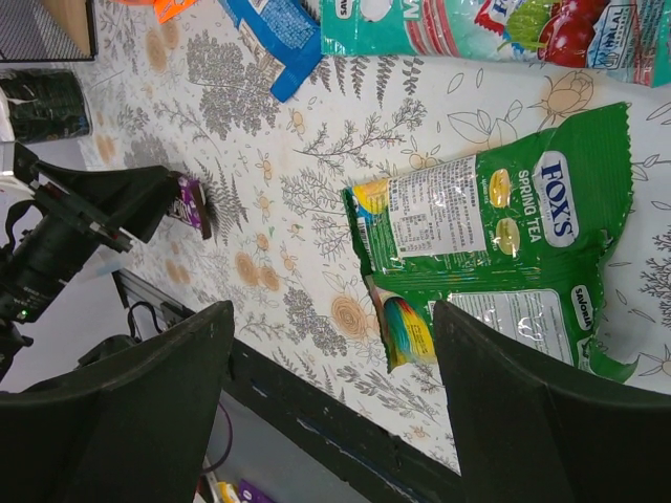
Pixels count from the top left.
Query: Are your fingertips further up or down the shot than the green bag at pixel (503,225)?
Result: down
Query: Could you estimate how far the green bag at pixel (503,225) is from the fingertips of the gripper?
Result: about 10.2cm
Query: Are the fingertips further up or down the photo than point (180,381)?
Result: up
